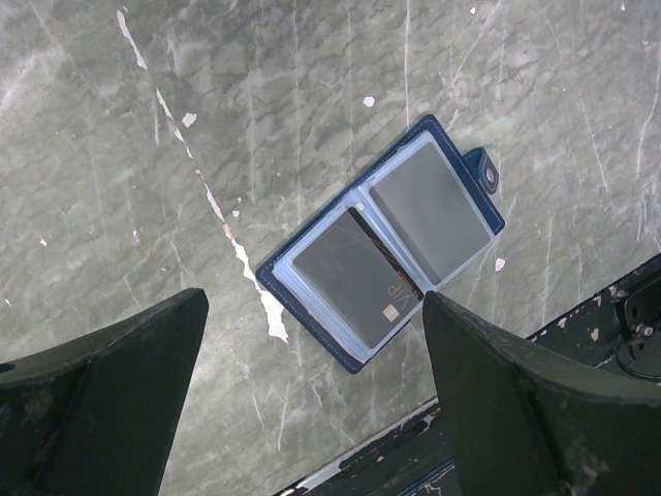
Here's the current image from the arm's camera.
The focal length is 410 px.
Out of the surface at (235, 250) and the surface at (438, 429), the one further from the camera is the surface at (438, 429).
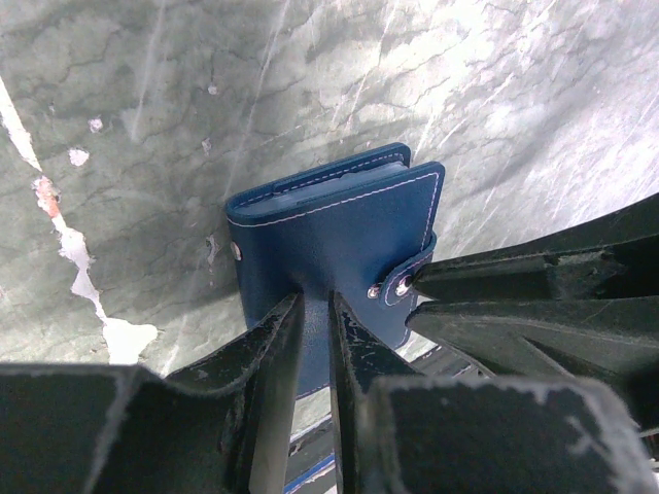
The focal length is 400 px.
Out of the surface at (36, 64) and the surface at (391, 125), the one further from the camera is the surface at (391, 125).
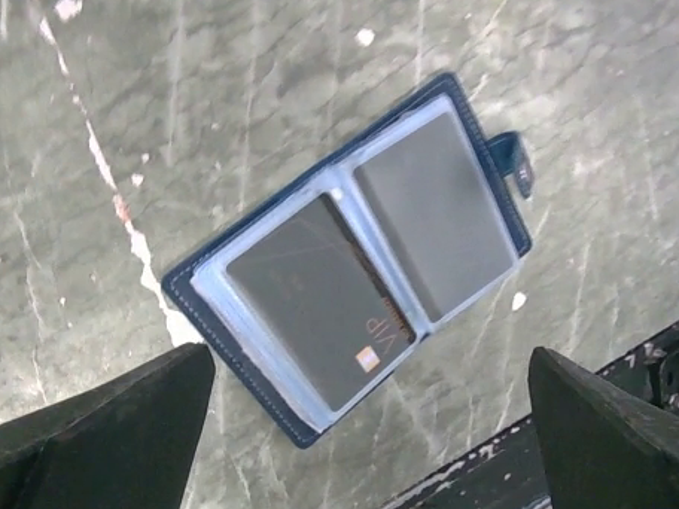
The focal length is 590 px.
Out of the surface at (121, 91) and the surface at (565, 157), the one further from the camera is the surface at (565, 157).
